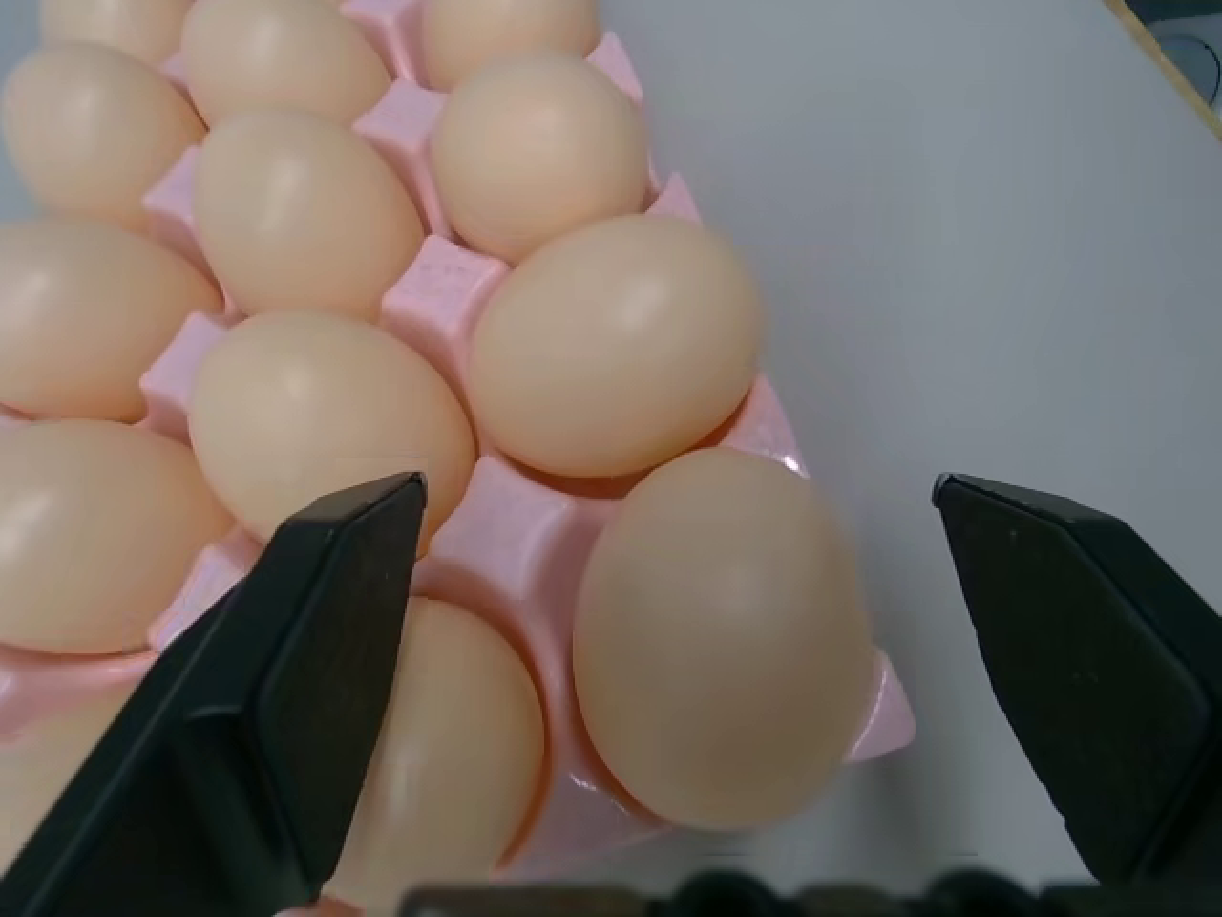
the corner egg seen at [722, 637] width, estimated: 1.5 inches
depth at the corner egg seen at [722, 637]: 3.3 inches
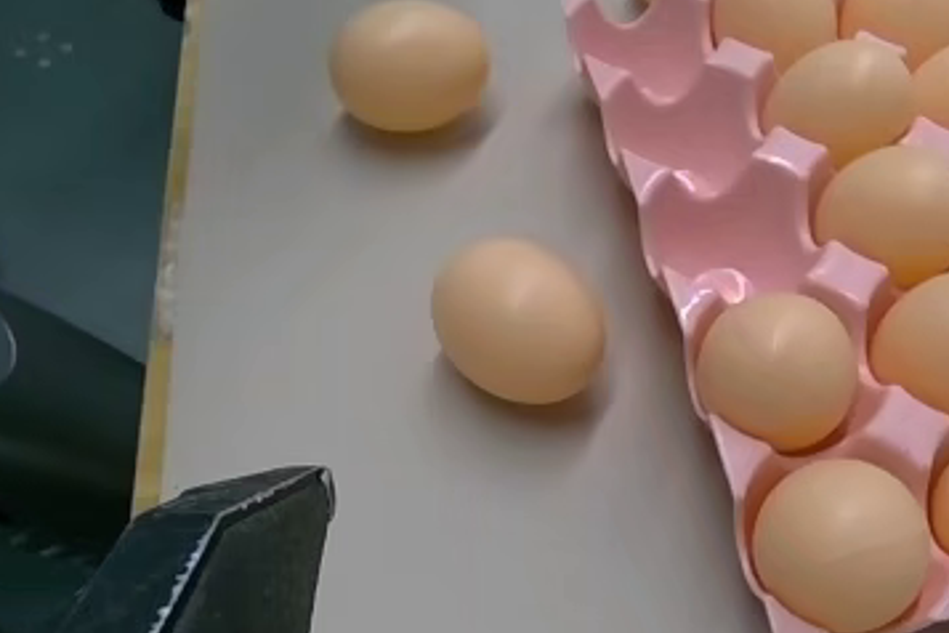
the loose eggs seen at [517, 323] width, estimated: 1.7 inches
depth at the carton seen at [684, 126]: 12.8 inches
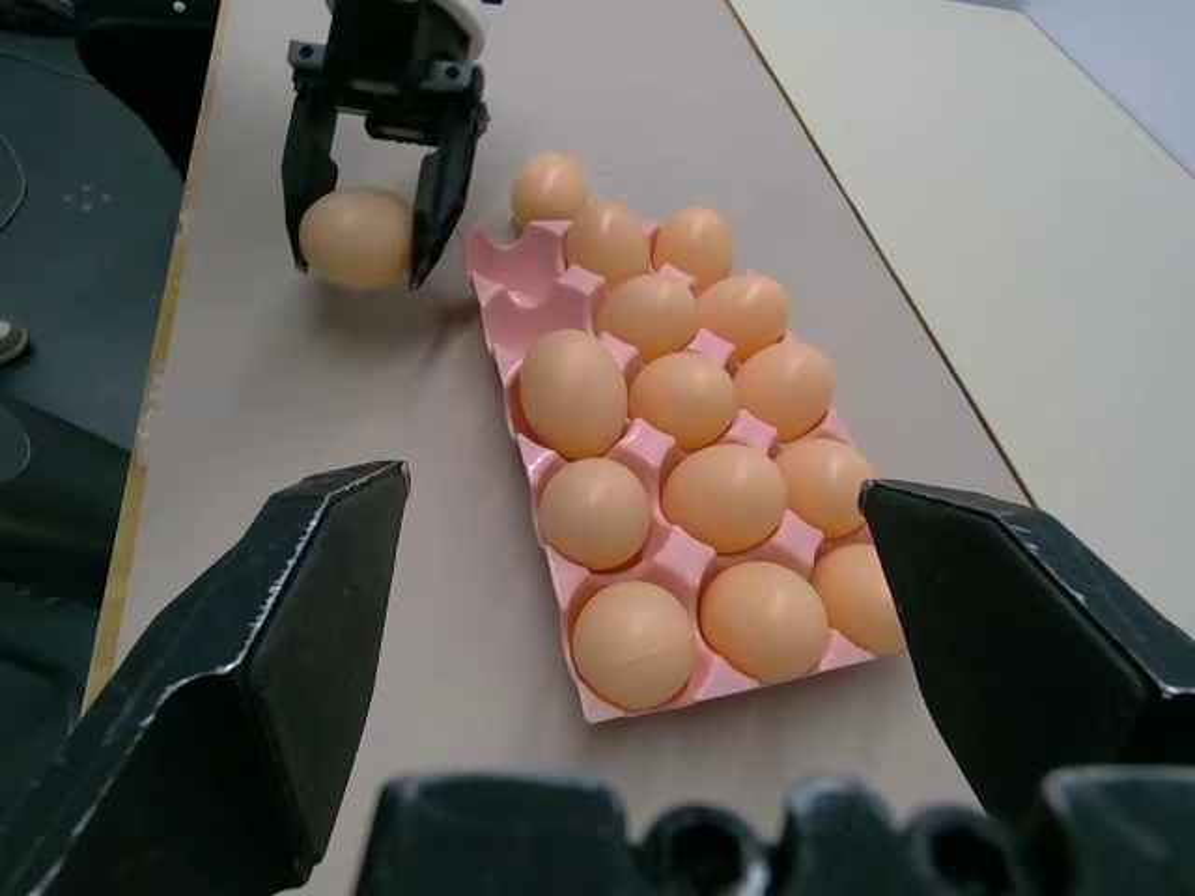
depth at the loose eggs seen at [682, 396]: 11.0 inches
